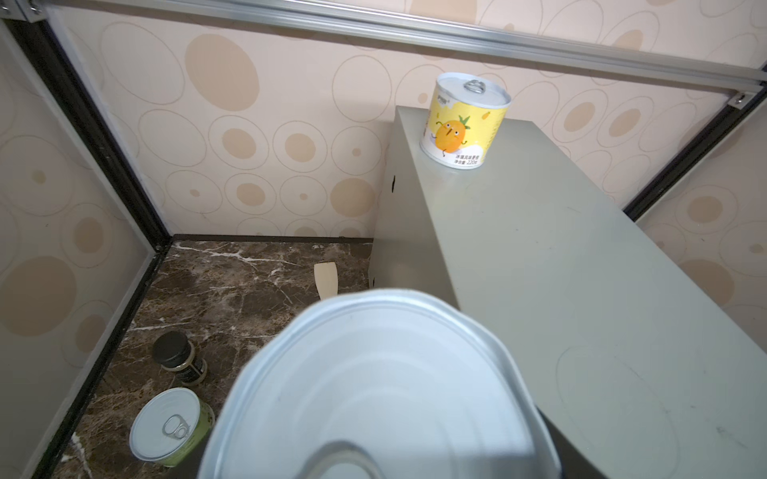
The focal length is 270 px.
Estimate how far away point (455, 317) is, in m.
0.087
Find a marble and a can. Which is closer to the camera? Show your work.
Marble: pixel (227, 293), depth ≈ 53.5 cm
Can: pixel (469, 102), depth ≈ 23.8 cm
Compare the depths: 23.8 < 53.5
Closer: can
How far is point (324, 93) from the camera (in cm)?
46.8
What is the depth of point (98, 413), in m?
0.385
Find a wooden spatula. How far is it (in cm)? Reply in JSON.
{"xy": [326, 273], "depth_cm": 59.6}
